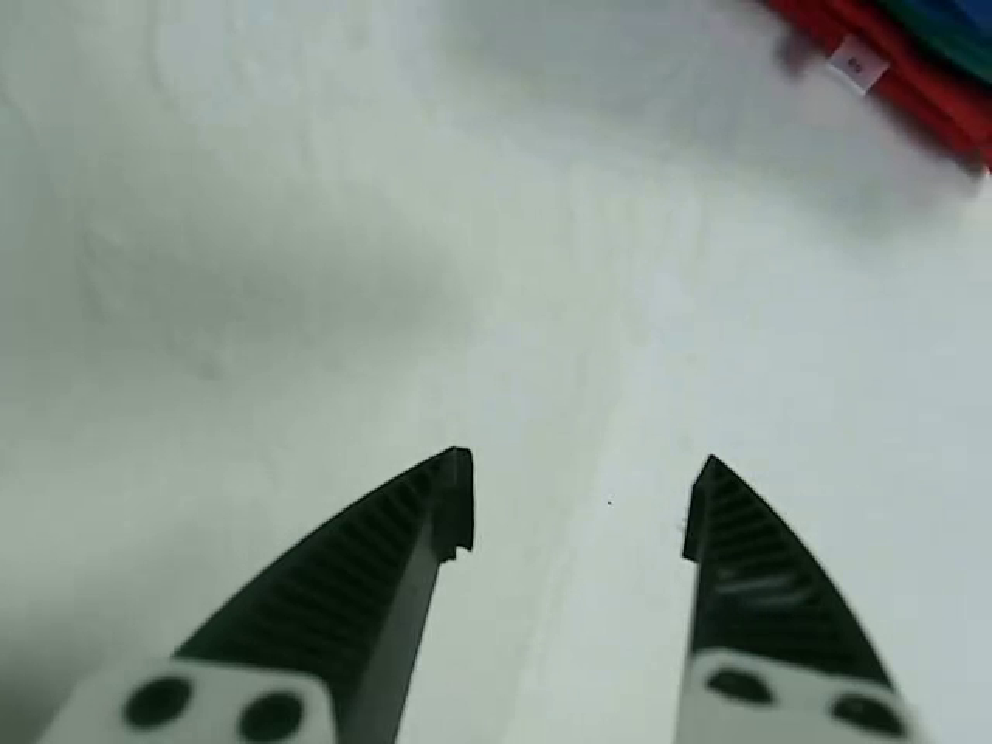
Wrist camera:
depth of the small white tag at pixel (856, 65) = 19.4 centimetres
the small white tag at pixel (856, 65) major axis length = 1.5 centimetres
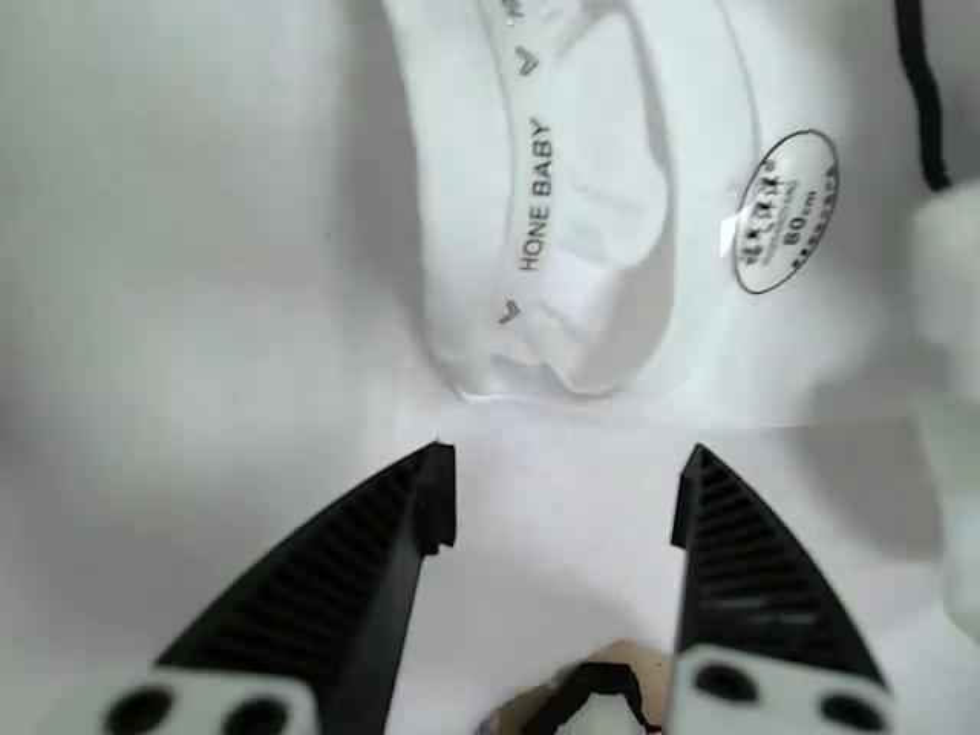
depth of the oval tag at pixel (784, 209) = 15.3 centimetres
